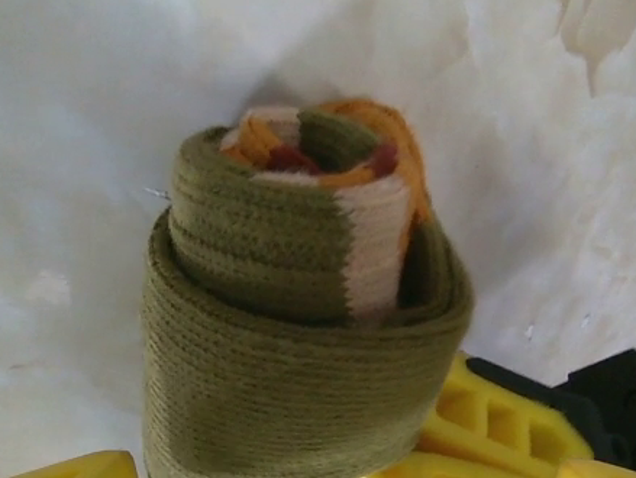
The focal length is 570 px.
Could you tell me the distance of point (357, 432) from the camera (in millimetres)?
93

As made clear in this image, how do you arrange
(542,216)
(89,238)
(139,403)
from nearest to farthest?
(89,238) < (139,403) < (542,216)

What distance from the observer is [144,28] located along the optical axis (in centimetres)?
9.5

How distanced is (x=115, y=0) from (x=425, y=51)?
68 millimetres

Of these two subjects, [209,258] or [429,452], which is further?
[429,452]

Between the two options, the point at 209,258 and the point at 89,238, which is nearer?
the point at 209,258

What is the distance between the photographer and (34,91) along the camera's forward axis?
0.090 meters

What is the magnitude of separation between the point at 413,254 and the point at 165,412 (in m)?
0.050

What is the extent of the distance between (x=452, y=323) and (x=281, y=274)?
0.102ft

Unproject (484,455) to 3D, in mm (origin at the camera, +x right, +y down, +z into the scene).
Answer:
(37, 49, 123)

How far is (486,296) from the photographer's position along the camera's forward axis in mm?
201

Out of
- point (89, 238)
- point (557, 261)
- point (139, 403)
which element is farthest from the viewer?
point (557, 261)

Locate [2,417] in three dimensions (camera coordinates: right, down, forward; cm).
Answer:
(-6.4, 3.6, 11.4)

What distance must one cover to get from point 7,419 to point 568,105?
0.552ft

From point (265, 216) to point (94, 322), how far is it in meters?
0.055

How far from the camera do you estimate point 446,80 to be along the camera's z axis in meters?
0.138

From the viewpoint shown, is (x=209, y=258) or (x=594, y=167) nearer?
(x=209, y=258)

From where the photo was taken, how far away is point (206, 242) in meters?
0.086

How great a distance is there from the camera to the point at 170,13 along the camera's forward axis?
96 mm

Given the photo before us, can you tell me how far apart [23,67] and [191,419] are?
60mm

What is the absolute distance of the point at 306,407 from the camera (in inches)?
3.48

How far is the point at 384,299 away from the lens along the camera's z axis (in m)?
0.092

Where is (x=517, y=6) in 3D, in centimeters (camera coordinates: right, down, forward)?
(4.9, -5.6, 13.9)
